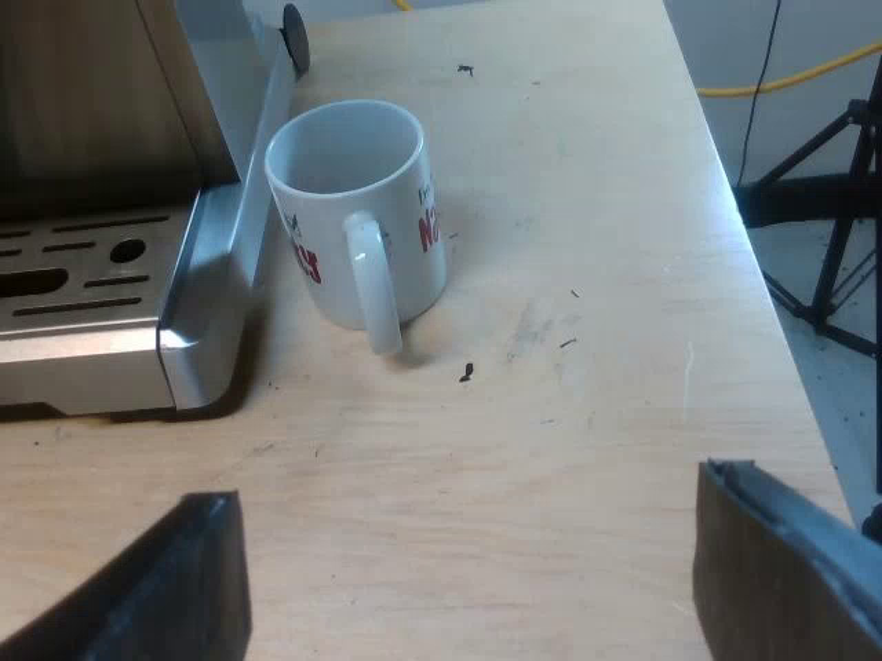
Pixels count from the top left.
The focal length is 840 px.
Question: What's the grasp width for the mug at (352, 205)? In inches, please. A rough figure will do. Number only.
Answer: 3

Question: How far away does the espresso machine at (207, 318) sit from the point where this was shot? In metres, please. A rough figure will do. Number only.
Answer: 0.41

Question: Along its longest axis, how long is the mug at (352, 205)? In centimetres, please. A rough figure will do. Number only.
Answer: 14

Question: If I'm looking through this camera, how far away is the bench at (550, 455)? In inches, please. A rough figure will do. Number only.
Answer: 16

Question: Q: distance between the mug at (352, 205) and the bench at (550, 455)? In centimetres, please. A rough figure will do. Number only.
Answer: 15

